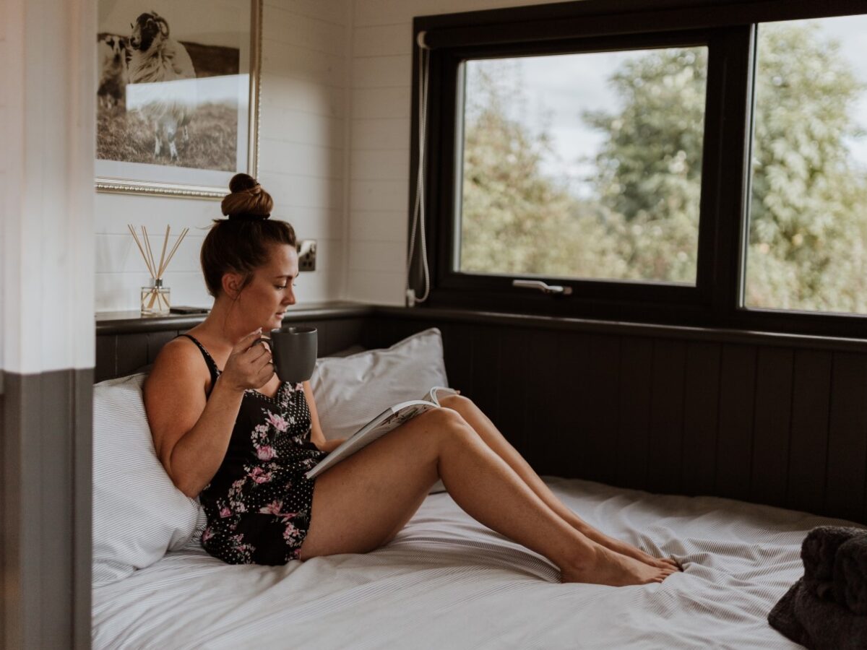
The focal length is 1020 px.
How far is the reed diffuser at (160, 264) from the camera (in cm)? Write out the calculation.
Edge pixels: (167, 225), (164, 316)
Physical size: about 24.6 cm
Size in pixels = sqrt((167 - 164)^2 + (316 - 225)^2) = 91 px
Depth = focal length * physical size / size in pixels = 1020 * 24.6 / 91 = 275.7 cm
